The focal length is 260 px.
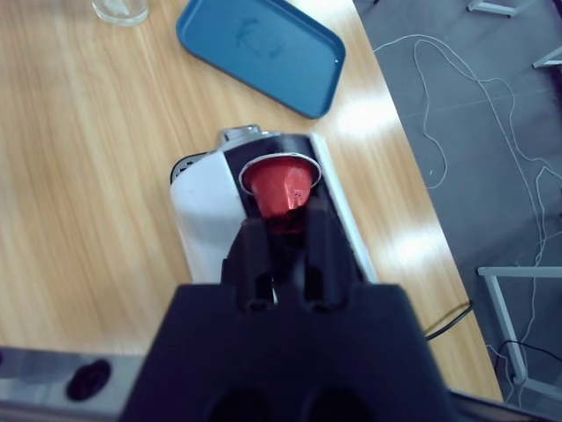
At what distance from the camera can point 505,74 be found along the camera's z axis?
86.42 inches

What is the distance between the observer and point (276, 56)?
41.5cm

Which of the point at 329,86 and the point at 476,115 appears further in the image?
the point at 476,115

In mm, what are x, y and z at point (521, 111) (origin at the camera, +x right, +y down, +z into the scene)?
(2058, -857, 2176)

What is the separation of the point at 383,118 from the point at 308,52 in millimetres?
170

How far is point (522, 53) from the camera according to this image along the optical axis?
239.1 centimetres

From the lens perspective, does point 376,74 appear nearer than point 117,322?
No

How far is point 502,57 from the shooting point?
222.8 cm

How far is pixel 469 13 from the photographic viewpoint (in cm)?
217.5

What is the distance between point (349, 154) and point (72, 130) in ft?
1.203

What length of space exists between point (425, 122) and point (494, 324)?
53.19 inches

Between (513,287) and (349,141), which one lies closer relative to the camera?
(349,141)

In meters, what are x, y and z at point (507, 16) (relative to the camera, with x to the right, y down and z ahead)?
(2.186, -1.884, 2.438)

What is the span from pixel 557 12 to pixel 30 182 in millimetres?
5123

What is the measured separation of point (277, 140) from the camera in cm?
13.0

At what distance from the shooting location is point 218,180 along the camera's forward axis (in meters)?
0.126

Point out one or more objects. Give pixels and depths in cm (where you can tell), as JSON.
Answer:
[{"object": "teal tray", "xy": [263, 51], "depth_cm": 40.8}, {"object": "red capsule", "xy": [279, 189]}, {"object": "machine", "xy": [205, 211], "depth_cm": 13.0}]

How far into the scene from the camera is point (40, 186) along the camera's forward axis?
10.94 inches
